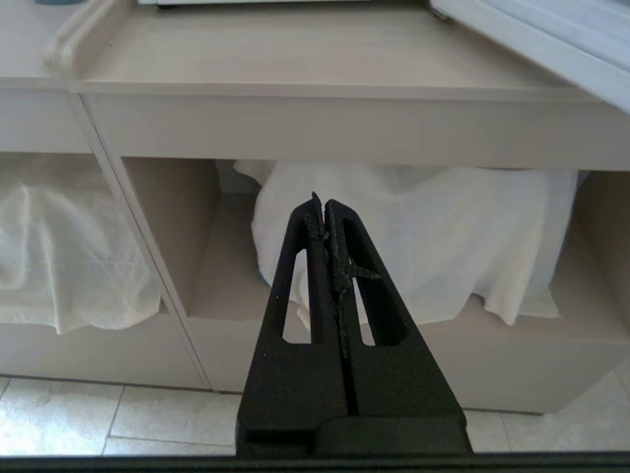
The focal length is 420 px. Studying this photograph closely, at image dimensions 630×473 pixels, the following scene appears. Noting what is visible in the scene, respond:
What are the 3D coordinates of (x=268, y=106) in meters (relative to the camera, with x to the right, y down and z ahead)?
(-0.048, -0.131, 0.428)

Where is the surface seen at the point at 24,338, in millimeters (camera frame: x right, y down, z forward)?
(-630, 221, 877)

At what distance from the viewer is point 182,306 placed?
2.486 ft

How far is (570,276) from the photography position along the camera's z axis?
0.862 meters

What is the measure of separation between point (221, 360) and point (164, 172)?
47.0 centimetres

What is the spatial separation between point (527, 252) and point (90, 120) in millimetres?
653

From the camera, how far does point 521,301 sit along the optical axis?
754 millimetres

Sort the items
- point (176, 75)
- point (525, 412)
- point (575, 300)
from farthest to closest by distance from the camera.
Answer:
point (525, 412) → point (575, 300) → point (176, 75)

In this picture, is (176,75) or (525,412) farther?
(525,412)

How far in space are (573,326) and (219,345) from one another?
26.58 inches

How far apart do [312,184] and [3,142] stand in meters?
0.402

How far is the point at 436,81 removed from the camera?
411 mm

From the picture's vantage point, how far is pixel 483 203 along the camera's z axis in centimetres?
64.1

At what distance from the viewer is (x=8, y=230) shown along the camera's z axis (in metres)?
0.728

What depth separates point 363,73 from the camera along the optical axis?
16.49 inches

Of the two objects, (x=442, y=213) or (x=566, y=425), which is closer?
(x=442, y=213)

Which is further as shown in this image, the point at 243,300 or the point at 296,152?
the point at 243,300

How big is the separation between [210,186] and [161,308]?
0.265 m

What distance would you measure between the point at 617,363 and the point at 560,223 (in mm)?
343

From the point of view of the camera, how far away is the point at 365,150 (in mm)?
467

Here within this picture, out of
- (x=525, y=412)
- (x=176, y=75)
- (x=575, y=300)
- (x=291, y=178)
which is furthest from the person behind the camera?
(x=525, y=412)

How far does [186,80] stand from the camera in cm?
40.9

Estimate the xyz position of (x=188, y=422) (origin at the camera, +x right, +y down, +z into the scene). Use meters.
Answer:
(-0.314, 0.459, 1.027)
